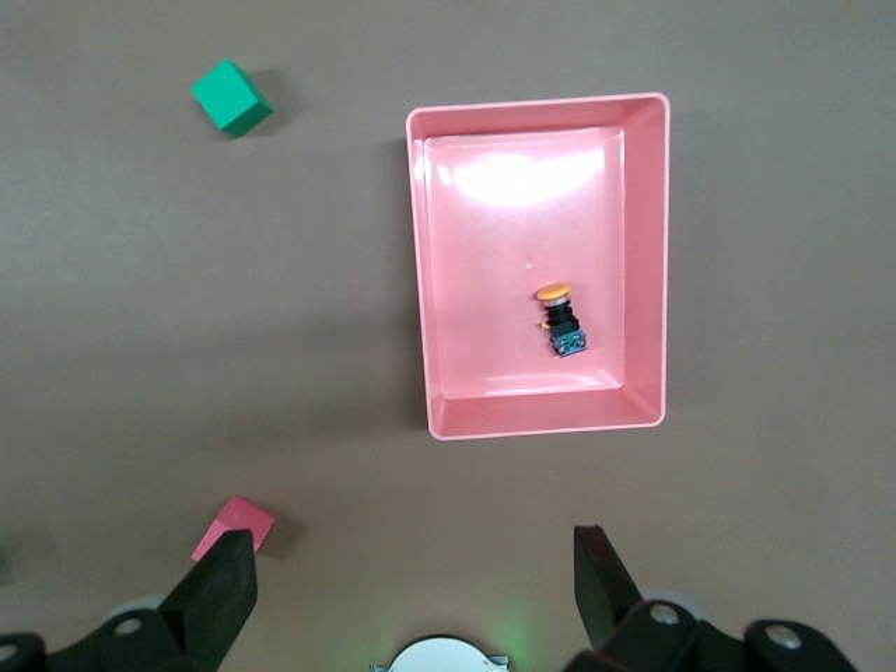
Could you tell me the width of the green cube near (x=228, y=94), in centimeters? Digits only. 5.4
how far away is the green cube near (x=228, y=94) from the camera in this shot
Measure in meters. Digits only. 0.531
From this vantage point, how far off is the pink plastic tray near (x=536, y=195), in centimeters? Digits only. 60.0
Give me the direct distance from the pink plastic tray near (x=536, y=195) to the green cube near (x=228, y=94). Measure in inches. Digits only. 13.1
